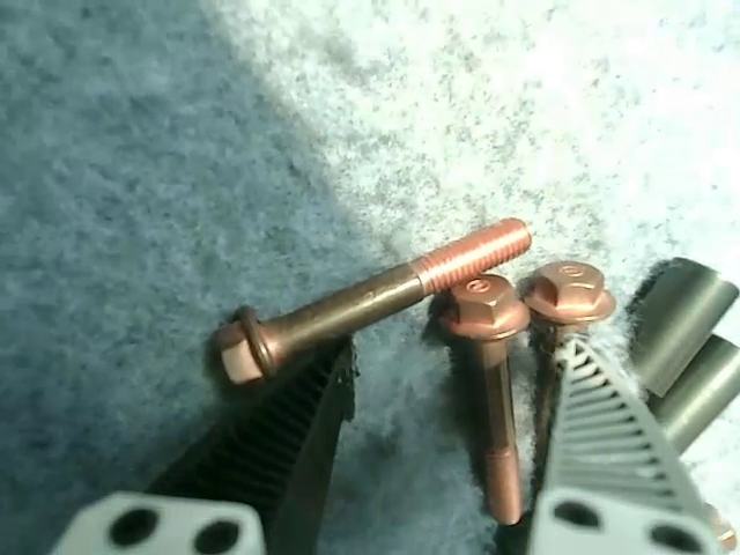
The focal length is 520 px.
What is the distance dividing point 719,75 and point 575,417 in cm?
10.1

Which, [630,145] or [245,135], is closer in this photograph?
[245,135]

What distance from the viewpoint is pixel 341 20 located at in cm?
10.5

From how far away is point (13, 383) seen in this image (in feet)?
0.35

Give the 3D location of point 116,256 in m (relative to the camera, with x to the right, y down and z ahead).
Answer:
(-0.051, -0.004, 0.106)

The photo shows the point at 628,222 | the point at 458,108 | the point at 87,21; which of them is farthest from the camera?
the point at 628,222

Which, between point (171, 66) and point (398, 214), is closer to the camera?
point (171, 66)

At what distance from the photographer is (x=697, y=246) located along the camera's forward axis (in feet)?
0.48

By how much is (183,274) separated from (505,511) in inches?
4.23

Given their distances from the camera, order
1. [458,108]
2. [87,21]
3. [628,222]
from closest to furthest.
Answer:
[87,21]
[458,108]
[628,222]

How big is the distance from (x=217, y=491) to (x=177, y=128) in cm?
6.7

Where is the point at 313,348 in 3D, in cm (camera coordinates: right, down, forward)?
(-1.2, 1.5, 11.3)

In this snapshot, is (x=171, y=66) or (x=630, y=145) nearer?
(x=171, y=66)

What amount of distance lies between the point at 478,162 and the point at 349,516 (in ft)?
0.32

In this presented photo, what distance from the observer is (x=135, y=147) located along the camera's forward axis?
101 mm

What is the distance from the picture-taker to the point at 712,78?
133mm

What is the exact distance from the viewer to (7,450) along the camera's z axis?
0.361 ft

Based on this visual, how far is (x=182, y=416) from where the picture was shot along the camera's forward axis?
0.12 metres

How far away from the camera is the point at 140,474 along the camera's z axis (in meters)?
0.12

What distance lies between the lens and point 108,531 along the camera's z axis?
6.9 centimetres

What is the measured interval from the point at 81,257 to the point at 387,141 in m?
0.07

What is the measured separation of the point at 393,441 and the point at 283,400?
1.79 inches

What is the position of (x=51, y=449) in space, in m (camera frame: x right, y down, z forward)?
(-0.069, 0.037, 0.112)
